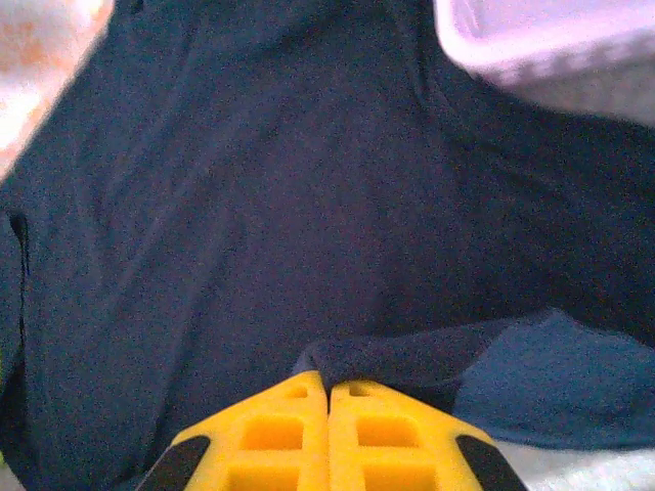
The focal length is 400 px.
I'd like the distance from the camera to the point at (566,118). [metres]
The camera is 0.205 m from the point at (566,118).
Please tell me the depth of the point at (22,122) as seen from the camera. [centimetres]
Roughly 42.9 cm.
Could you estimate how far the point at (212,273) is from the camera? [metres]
Roughly 0.320 m from the viewpoint.
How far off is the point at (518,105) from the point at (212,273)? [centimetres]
They're about 24.4 cm apart.
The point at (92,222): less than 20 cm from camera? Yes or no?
no
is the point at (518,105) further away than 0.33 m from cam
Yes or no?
no
